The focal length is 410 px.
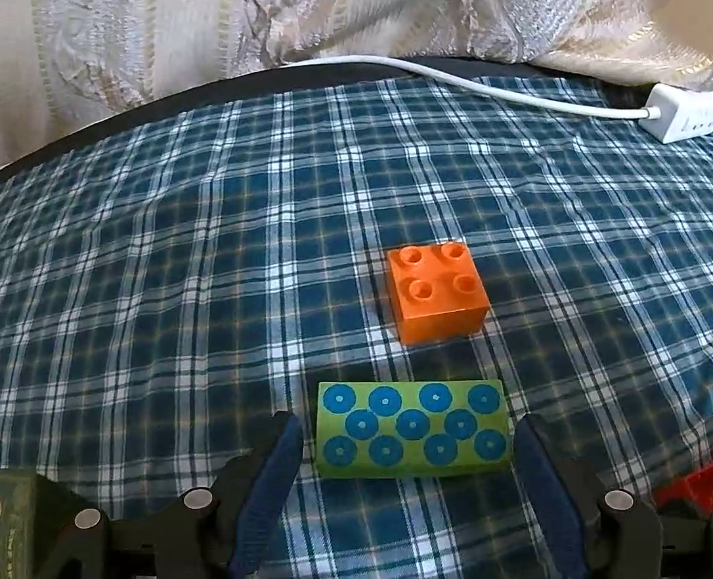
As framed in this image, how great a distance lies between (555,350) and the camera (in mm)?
143

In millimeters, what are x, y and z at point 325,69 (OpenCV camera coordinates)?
(-29, -177, 292)

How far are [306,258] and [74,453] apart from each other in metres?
0.13

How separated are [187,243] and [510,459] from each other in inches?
6.64

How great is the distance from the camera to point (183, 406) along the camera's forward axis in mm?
137

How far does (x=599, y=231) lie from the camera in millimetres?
182

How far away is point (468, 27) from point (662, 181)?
0.598 feet

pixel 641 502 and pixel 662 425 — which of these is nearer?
pixel 641 502

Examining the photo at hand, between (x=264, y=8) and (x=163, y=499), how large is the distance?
307mm

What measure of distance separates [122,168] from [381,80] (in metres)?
0.20

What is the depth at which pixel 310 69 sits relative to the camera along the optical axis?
293 mm

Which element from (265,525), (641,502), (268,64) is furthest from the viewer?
(268,64)

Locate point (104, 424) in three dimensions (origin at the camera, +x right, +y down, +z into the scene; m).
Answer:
(-0.103, 0.051, 0.133)

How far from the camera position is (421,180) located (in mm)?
206

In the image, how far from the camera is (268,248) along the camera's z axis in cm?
18.1

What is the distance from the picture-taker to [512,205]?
0.19 meters

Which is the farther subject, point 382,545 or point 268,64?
point 268,64

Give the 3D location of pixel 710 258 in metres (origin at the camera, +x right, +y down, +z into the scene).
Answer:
(0.204, -0.022, 0.169)

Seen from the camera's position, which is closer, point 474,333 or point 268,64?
point 474,333

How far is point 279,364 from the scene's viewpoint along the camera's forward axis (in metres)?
0.15

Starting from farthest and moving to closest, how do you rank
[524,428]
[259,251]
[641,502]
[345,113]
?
1. [345,113]
2. [259,251]
3. [524,428]
4. [641,502]

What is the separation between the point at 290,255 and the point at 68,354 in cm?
11.8

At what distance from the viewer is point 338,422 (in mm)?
118
